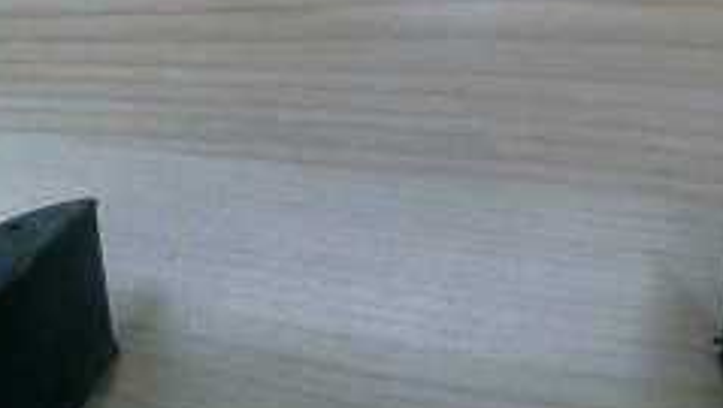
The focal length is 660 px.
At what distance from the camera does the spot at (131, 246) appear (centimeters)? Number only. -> 10.5
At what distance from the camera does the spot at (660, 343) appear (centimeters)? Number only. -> 9.8
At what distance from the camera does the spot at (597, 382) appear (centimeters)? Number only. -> 9.5
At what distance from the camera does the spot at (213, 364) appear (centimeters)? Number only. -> 9.7
